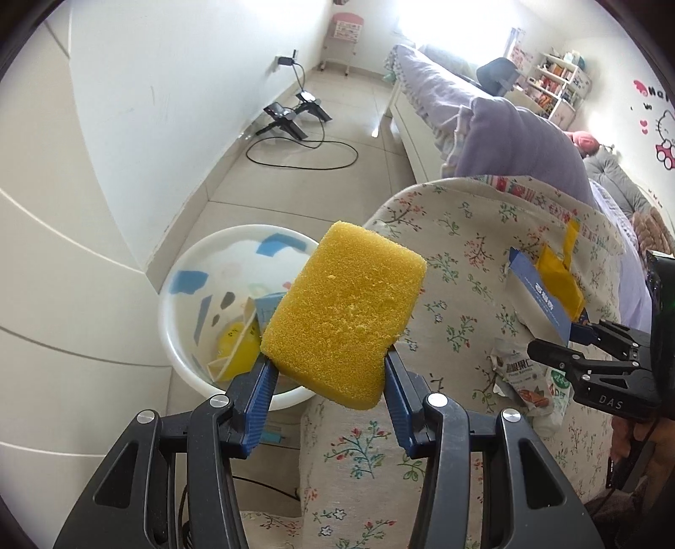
### Depth reading at the white bin at x=182, y=359 (millimeters)? Format: JSON
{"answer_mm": 180}

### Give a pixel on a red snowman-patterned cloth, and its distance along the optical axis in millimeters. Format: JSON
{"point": null, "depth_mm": null}

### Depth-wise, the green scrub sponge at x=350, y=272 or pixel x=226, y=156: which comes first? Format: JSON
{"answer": null}

### distance camera pixel x=359, y=395
[millimeters] Format: JSON
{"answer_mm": 99}

### Check whether the camera can see a yellow sponge. Format: JSON
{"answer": true}

